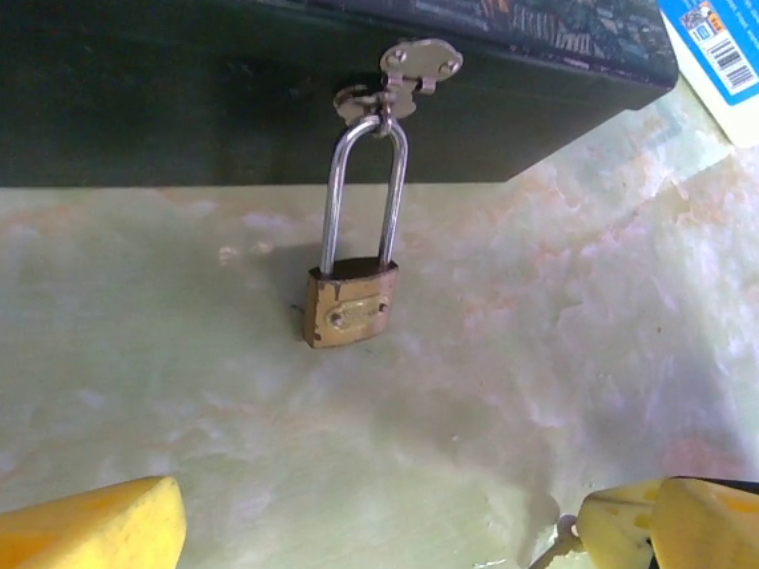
Prompt: Longest side of the small brass padlock at (x=350, y=290) — how long, in millimetres? A rough figure will do. Digits only.
Response: 71

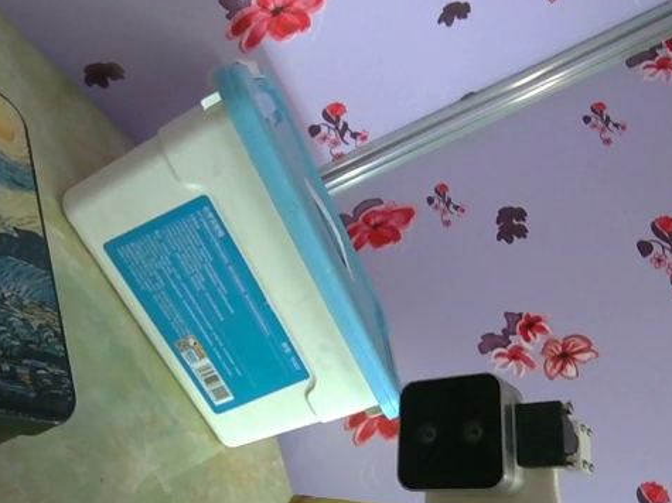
Prompt: Longest side of the blue label at (x=181, y=263) — how long, in millimetres? A rough figure will do. Digits only.
Response: 179

